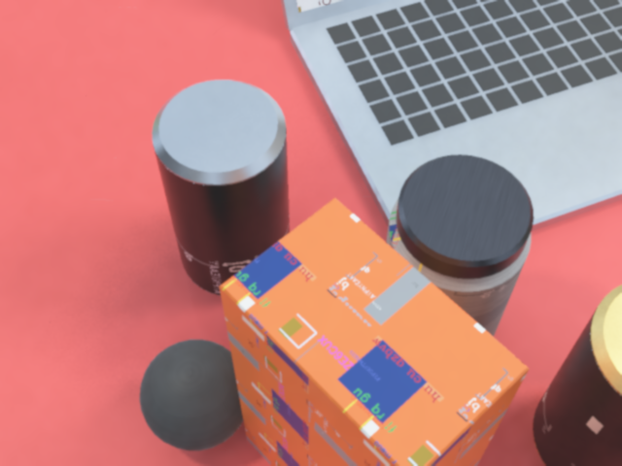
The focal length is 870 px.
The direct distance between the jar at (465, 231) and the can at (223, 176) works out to twelve centimetres.
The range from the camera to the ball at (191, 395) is forty-two centimetres.
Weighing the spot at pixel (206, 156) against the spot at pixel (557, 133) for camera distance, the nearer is the spot at pixel (206, 156).
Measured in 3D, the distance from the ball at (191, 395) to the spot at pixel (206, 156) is twelve centimetres.
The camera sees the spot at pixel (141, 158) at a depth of fifty-six centimetres.
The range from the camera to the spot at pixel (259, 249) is forty-seven centimetres.
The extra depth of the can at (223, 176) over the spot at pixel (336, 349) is ten centimetres.
